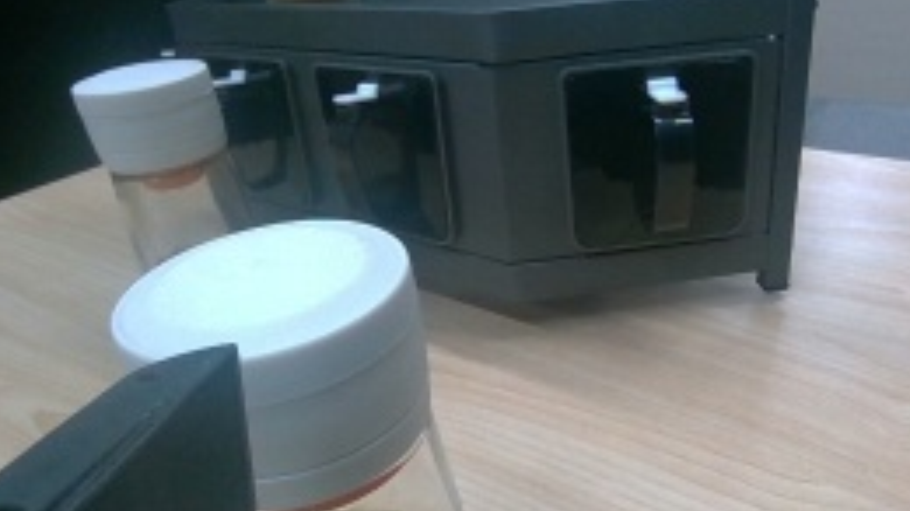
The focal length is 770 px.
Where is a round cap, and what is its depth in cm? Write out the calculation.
Location: (148, 103)
Edge pixels: (93, 135), (216, 94)
Span in pixels = √((216 − 93)² + (135 − 94)²) = 130 px
Physical span ≈ 5.5 cm
Depth = focal length × physical span / span in pixels = 770 × 5.5 / 130 = 32.6 cm
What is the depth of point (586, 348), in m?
0.370
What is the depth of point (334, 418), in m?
0.140
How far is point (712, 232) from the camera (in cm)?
36.3
